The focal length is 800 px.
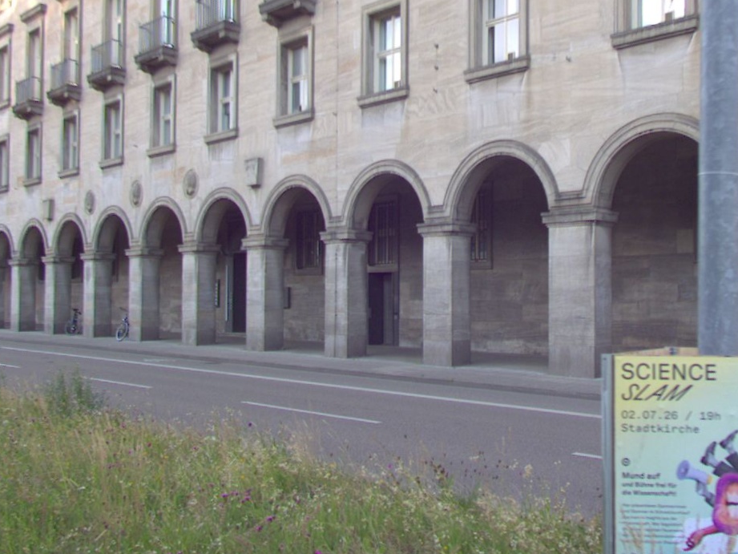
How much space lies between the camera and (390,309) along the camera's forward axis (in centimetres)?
2571

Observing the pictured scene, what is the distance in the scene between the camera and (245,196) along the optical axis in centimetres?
2446

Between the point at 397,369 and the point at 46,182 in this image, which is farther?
the point at 46,182

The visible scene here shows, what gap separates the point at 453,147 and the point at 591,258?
14.7ft

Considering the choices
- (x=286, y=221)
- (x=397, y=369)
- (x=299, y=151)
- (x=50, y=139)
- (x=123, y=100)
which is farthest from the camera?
(x=50, y=139)

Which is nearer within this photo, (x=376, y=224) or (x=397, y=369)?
(x=397, y=369)

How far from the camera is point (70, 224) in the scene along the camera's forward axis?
1312 inches

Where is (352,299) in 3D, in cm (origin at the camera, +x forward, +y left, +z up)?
(2118, 41, -58)

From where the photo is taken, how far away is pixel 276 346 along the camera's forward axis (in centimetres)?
2394

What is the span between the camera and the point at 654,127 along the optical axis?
14753 mm

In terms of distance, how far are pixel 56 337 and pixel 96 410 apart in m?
27.2

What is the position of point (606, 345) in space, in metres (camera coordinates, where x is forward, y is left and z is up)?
(15.94, -4.86, -1.35)

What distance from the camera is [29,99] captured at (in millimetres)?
35992

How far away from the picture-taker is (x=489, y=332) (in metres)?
21.9

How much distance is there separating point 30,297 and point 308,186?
20.5 metres

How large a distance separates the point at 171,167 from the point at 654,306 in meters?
16.8

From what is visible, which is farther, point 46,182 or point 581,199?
point 46,182

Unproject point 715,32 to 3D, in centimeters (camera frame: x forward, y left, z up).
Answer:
(276, -124, 85)

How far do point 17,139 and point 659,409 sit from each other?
33.2 meters

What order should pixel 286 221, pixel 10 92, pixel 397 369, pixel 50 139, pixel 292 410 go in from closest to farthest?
1. pixel 292 410
2. pixel 397 369
3. pixel 286 221
4. pixel 50 139
5. pixel 10 92

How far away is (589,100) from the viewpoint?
15.8 metres

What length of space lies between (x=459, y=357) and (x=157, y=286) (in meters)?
14.7

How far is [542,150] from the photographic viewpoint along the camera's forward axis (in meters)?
16.6
